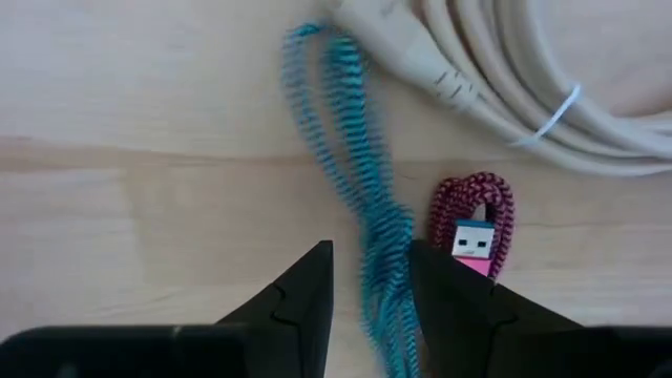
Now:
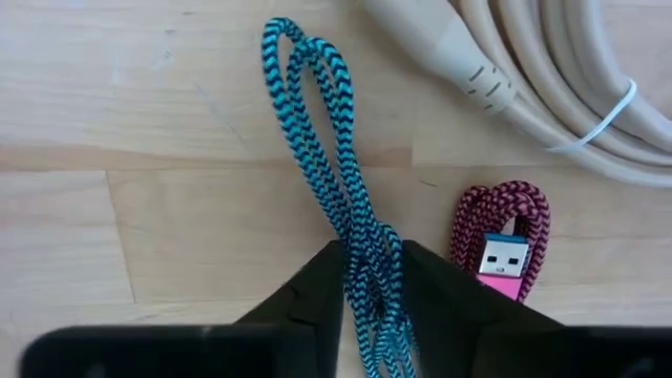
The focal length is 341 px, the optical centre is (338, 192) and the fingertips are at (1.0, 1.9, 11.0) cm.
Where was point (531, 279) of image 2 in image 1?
[500, 261]
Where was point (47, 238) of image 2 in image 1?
[69, 229]
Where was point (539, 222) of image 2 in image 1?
[503, 208]
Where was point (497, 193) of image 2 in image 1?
[466, 184]
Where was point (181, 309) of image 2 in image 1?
[192, 291]
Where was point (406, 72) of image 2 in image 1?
[382, 78]
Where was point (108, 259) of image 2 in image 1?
[123, 248]
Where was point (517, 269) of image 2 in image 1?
[485, 251]
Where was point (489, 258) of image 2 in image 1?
[460, 242]
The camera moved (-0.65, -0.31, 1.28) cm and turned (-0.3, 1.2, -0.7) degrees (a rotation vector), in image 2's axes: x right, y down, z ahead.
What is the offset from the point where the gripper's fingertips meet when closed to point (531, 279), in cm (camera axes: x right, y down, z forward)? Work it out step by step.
Same point in image 1: (500, 261)
Lens distortion: small
Without the rotation = (500, 261) rotated by (0.3, -1.2, 0.7) degrees = (490, 260)
Shift in x = 490 − 531 = -41 px
Pixels from centre = 490 − 338 = 152 px
Depth = (focal length × move right − pixels from centre × move ahead) / shift = (341 × (-0.65) − 152 × 1.28) / (-41) = (-221.65 − 194.56) / (-41) = -416.21 / (-41) = 10.2 cm
Right of the camera = (x − centre x) × depth / focal length = (531 − 338) × 10.2 / 341 = 5.8 cm
Down from the camera = (y − centre y) × depth / focal length = (279 − 192) × 10.2 / 341 = 2.6 cm
From the fingertips = (right, down, depth) − fingertips = (5.8, 2.6, 10.2) − (1.0, 1.9, 11.0) = (4.8, 0.7, -0.8) cm
Between the fingers? maybe
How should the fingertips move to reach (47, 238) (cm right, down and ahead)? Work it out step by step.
Same point in image 1: (69, 229)
Lens distortion: small
Without the rotation = (69, 229) rotated by (0.3, -1.2, 0.7) degrees = (57, 224)
Shift in y = 224 − 238 = -14 px
Pixels from centre = 224 − 192 = 32 px
Depth = (focal length × move down − pixels from centre × move ahead) / shift = (341 × (-0.31) − 32 × 1.28) / (-14) = (-105.71 − 40.96) / (-14) = -146.67 / (-14) = 10.5 cm
Right of the camera = (x − centre x) × depth / focal length = (47 − 338) × 10.5 / 341 = -9.0 cm
Down from the camera = (y − centre y) × depth / focal length = (238 − 192) × 10.5 / 341 = 1.4 cm
From the fingertips = (right, down, depth) − fingertips = (-9.0, 1.4, 10.5) − (1.0, 1.9, 11.0) = (-10.0, -0.5, -0.5) cm
Between the fingers? no
